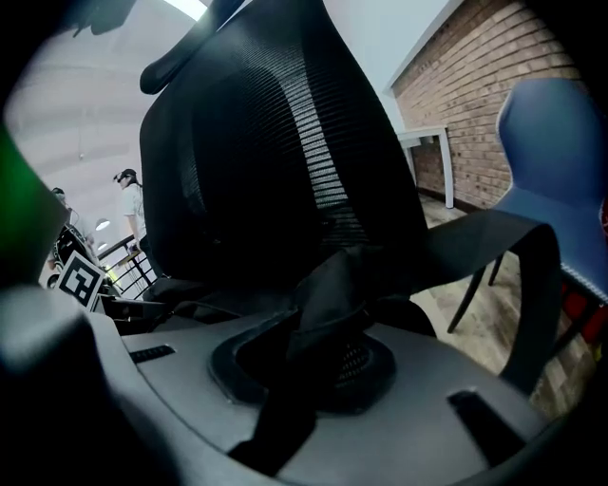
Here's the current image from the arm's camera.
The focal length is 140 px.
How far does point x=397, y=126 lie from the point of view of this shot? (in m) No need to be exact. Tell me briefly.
Around 1.3 meters.
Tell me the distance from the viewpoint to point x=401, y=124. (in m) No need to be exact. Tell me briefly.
Roughly 1.3 meters.
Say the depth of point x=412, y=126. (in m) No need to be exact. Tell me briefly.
About 1.1 meters.
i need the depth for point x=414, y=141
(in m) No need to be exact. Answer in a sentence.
The depth is 0.9 meters.
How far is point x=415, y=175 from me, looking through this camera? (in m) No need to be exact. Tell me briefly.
Depth: 1.5 meters.
